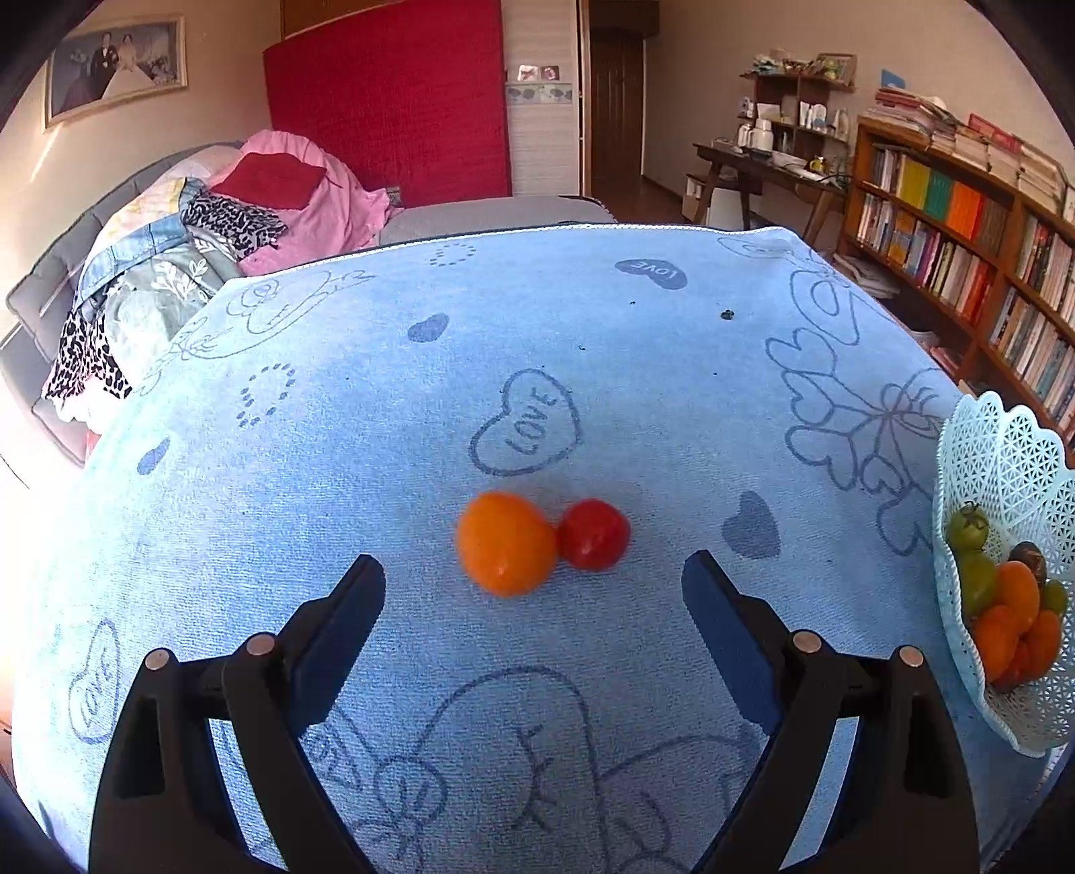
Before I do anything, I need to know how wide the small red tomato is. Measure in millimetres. It's about 29mm across.
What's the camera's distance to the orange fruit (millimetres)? Somewhere near 143mm.
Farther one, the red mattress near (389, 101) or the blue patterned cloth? Looks like the red mattress.
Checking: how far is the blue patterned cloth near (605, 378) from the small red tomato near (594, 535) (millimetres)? My estimate is 122mm.
